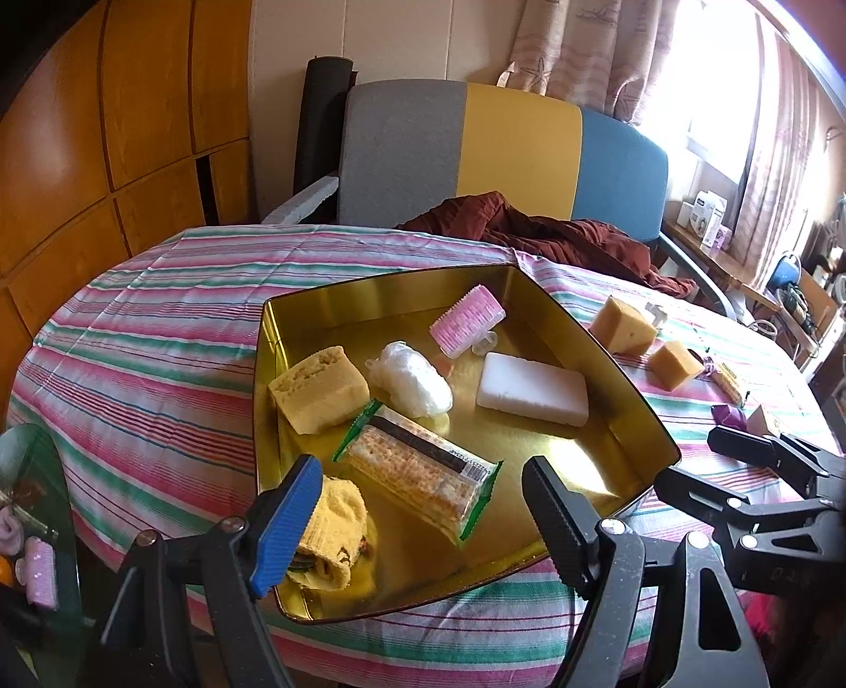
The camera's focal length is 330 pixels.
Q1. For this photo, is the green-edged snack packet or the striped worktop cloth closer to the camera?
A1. the green-edged snack packet

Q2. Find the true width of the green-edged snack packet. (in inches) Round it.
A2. 2 inches

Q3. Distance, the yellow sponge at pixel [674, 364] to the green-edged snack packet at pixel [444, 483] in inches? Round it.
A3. 12 inches

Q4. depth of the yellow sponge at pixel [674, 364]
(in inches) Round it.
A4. 12 inches

